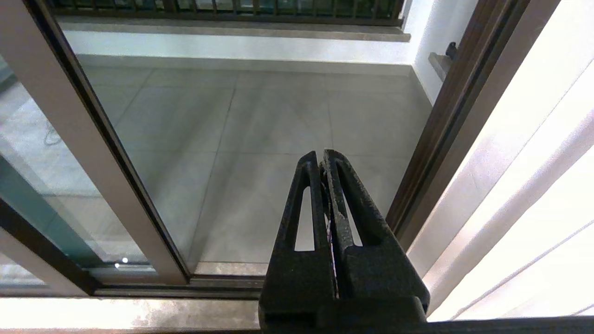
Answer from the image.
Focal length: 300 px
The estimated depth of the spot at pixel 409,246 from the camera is 75 centimeters.
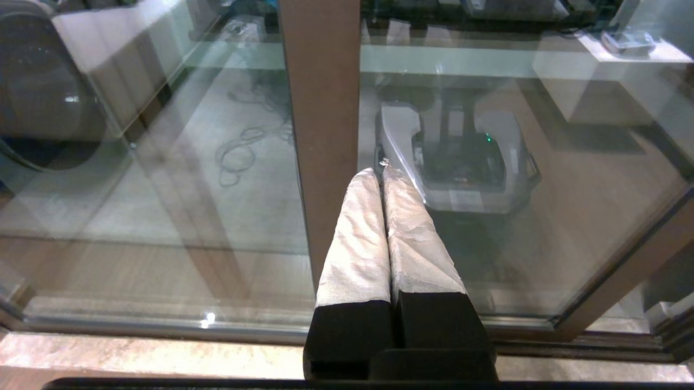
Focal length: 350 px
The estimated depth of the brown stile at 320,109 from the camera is 40 centimeters.
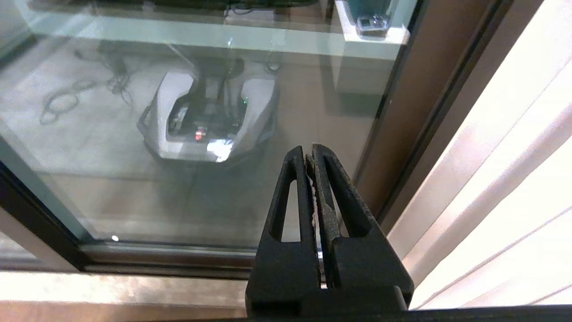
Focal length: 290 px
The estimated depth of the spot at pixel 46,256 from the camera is 106 centimeters.
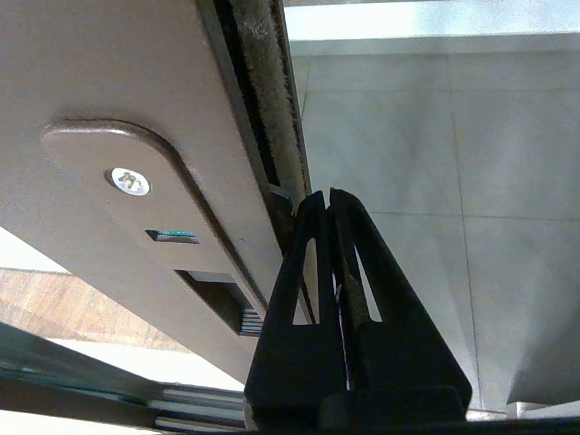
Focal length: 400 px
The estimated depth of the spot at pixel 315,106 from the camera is 153 centimeters.
